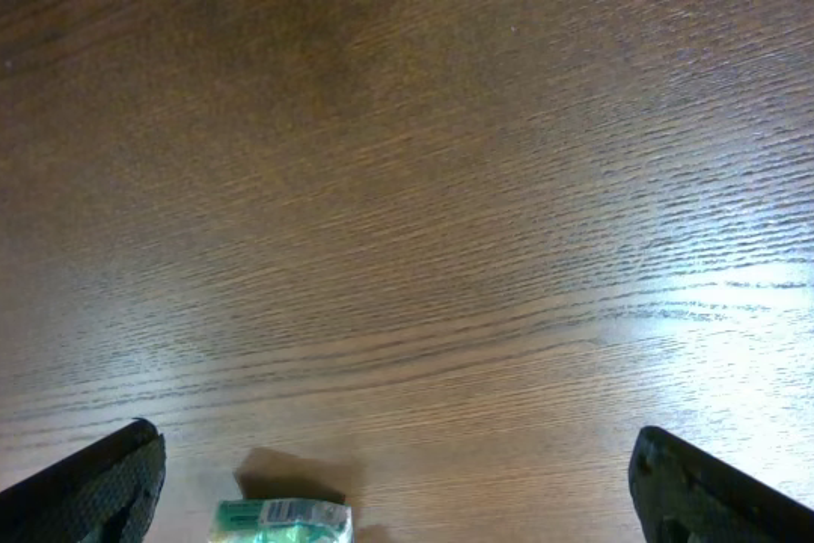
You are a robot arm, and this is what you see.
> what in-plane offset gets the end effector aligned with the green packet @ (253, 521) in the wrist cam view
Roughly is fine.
You'd go 7 cm to the left and 15 cm down.
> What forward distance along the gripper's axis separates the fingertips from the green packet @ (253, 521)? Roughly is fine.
About 10 cm, forward only.
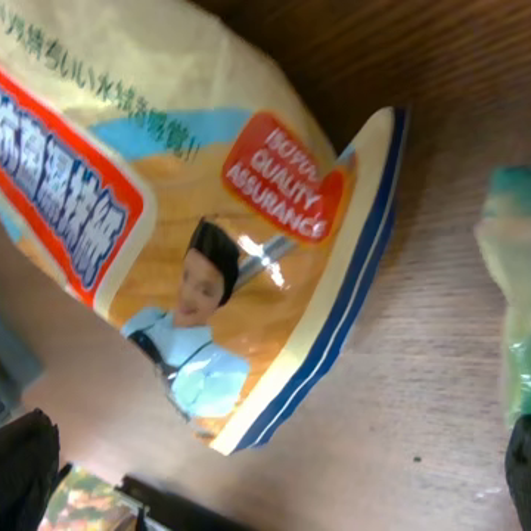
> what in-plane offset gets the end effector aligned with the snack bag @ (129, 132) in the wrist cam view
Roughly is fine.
You'd go 4 cm to the left and 5 cm up.
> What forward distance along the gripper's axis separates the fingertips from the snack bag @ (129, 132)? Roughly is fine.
About 6 cm, forward only.
